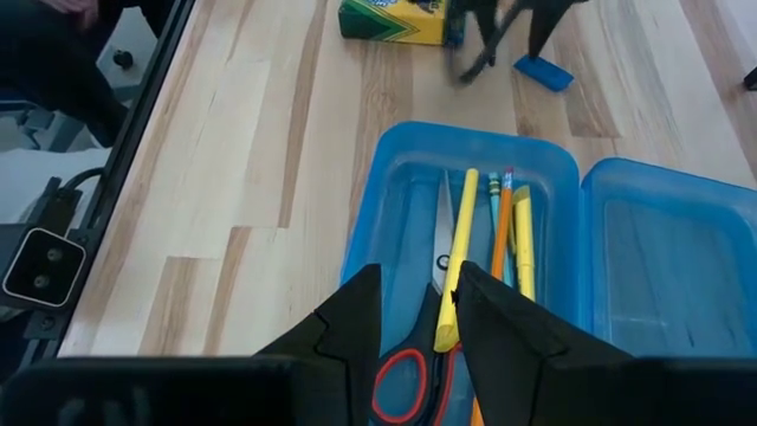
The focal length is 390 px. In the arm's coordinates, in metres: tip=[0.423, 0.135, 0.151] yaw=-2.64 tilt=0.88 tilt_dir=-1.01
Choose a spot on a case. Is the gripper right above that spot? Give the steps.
Case: pixel (390, 188)
Going straight down, the gripper lands at: (416, 360)
Gap right in the picture ~ -0.015 m
Gap up in the picture ~ 0.126 m
Picture right, in the arm's axes = (cos(yaw), sin(yaw)) = (cos(-2.64), sin(-2.64)) = (-0.877, -0.481)
Picture up, in the arm's axes = (-sin(yaw), cos(yaw)) = (0.481, -0.877)
Move = gap right * picture right + gap up * picture up = -0.015 * (-0.877, -0.481) + 0.126 * (0.481, -0.877) = (0.074, -0.103) m
Goal = tip + move = (0.423, 0.135) + (0.074, -0.103) = (0.497, 0.032) m
Distance to move = sqrt(0.074**2 + (-0.103)**2) = 0.127 m
Lined up (within 0.02 m)? 0.127 >= 0.02, so no
